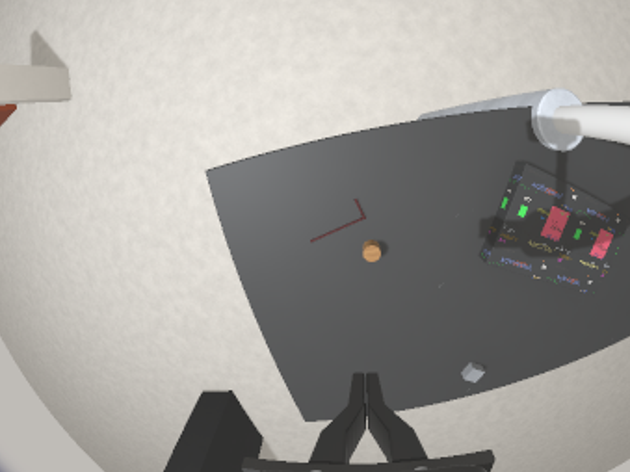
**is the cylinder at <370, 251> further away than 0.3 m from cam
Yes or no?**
yes

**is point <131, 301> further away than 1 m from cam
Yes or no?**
yes

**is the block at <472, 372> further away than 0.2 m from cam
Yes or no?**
yes

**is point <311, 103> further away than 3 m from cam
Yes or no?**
no

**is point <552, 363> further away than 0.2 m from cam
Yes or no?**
yes

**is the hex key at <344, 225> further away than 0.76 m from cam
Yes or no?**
no

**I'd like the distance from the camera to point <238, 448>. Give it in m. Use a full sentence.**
Point <238, 448> appears at a camera distance of 1.66 m.

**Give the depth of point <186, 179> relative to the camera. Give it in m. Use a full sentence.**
From the lens, point <186, 179> is about 1.42 m away.

